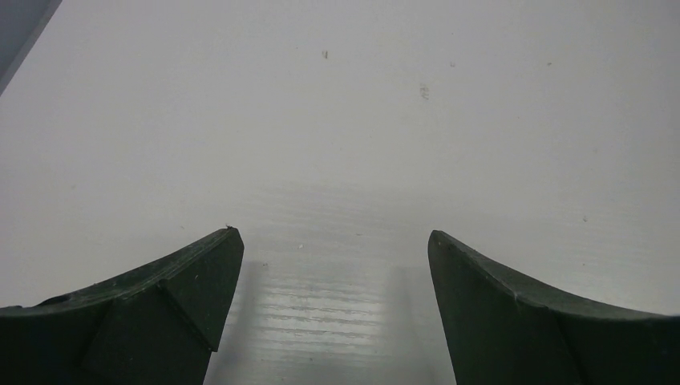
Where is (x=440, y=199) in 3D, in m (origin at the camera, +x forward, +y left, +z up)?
(0.204, -0.056, -0.002)

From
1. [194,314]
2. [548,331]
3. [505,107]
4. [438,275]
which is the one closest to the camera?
[548,331]

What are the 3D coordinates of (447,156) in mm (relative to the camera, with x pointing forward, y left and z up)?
(217, -64, 25)

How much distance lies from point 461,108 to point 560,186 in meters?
0.079

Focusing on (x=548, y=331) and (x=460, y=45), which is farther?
(x=460, y=45)

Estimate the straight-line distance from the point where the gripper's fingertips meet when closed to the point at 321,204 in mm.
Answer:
50

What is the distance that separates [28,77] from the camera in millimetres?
221

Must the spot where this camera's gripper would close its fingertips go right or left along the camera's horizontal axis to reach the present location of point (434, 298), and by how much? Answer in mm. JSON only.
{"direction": "right", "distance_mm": 51}

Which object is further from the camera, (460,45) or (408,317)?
(460,45)

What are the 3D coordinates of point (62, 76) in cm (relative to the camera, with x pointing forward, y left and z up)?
(22.3, 18.4, 7.8)

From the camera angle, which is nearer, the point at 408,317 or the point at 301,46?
the point at 408,317

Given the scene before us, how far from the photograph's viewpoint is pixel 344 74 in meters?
0.240

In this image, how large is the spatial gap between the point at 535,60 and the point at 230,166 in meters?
0.234

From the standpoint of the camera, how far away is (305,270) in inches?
7.11

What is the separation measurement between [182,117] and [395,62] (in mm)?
149

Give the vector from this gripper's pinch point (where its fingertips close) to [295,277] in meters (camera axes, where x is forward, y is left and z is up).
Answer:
(0.029, 0.021, -0.025)

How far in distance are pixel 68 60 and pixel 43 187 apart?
96 millimetres

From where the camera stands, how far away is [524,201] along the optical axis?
0.679 ft

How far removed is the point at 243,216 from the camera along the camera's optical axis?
0.191 m

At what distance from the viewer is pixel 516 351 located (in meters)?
0.072

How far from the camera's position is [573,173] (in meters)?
0.218

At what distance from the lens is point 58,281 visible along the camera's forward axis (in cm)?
17.0

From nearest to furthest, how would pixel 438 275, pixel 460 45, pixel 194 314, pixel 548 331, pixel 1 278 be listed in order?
pixel 548 331 → pixel 194 314 → pixel 438 275 → pixel 1 278 → pixel 460 45

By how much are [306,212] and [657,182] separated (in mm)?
223

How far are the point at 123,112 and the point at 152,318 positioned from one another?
181 millimetres

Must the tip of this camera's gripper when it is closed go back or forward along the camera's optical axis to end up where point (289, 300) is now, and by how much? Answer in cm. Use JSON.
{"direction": "forward", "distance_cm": 2.4}

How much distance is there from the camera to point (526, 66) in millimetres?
256
